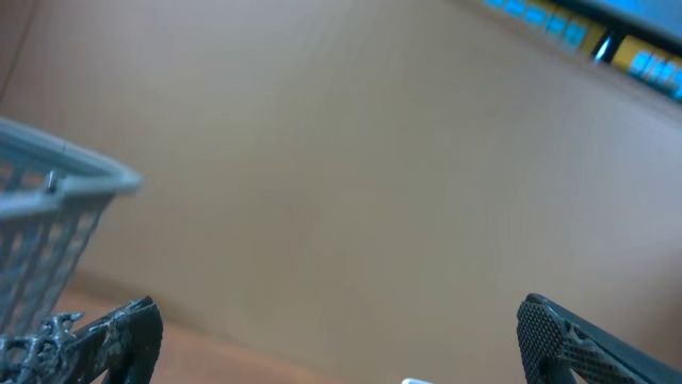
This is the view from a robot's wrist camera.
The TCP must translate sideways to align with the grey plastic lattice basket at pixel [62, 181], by 19.8 cm left.
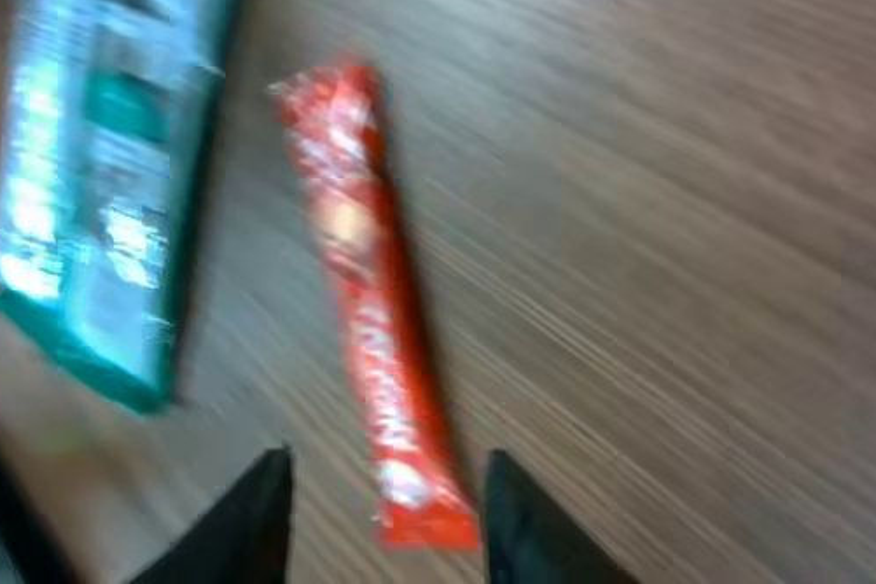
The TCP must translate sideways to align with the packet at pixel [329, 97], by 2.0 cm left.
